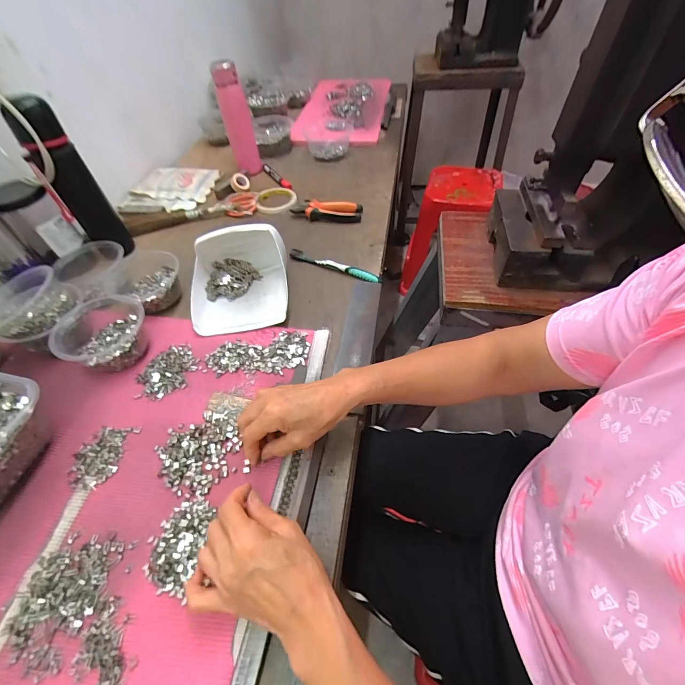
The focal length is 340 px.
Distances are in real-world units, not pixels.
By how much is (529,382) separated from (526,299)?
9.90 inches

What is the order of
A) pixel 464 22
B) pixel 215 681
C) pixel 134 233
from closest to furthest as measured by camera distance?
pixel 215 681, pixel 134 233, pixel 464 22

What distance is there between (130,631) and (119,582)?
43mm

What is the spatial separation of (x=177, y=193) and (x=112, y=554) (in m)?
0.74

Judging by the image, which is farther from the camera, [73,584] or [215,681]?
[73,584]

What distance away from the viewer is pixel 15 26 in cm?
78.2

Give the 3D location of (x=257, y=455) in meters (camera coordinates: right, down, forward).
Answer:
(-0.095, 0.126, 0.376)

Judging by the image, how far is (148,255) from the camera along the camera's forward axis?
1.876ft

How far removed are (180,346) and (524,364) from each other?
1.517ft

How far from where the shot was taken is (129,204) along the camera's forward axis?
2.471 feet

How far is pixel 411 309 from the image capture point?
1.02 m

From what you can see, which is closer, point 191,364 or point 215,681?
point 215,681

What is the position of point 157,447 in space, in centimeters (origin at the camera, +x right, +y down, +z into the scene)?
(-22.0, 12.5, 40.1)

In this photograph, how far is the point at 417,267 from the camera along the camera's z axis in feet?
4.80

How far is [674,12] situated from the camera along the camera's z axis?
348 mm

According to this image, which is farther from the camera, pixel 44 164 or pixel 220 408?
pixel 44 164

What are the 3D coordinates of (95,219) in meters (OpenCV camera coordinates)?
(-0.452, -0.224, 0.615)

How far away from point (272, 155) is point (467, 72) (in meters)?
0.88

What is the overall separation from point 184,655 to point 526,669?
0.34m

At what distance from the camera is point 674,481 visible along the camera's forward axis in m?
0.20

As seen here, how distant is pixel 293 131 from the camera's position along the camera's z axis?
933 mm

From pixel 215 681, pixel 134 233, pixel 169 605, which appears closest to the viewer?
pixel 215 681

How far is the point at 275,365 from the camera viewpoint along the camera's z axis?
1.534ft
